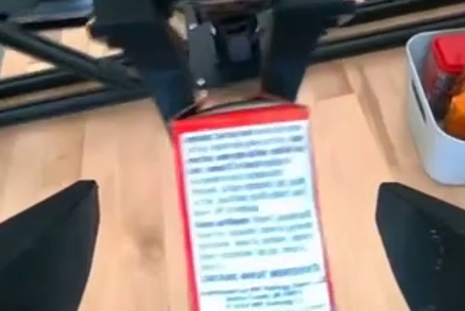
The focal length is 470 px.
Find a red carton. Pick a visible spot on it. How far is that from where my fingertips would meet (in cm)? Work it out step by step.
Where the fingertips would meet: pixel (244, 203), depth ≈ 10.9 cm
Red carton: pixel (263, 308), depth ≈ 12.6 cm
Ahead = object depth - fingertip depth = 12.6 - 10.9 = 1.7 cm
Right of the fingertips ≈ 0.7 cm
Down from the fingertips ≈ 3.1 cm
Straight-line distance = √(ahead² + right² + down²) = √(1.7² + 0.7² + 3.1²) = 3.6 cm
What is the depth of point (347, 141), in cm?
50.6
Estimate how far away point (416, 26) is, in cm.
57.3
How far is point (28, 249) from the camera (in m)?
0.072
